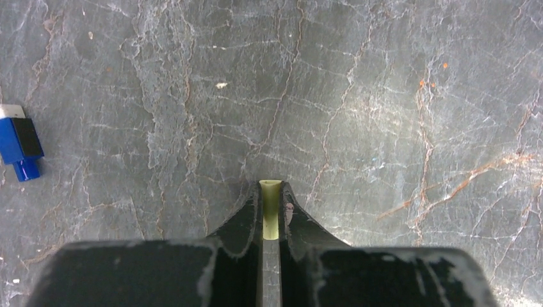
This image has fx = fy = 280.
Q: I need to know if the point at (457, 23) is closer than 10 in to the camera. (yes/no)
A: yes
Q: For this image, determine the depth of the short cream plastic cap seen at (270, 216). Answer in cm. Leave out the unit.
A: 14.3
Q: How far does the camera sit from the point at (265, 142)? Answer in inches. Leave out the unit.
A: 5.9
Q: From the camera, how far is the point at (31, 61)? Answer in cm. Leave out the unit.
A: 14.8
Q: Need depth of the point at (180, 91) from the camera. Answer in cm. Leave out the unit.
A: 14.9
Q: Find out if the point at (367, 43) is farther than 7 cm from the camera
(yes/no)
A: yes
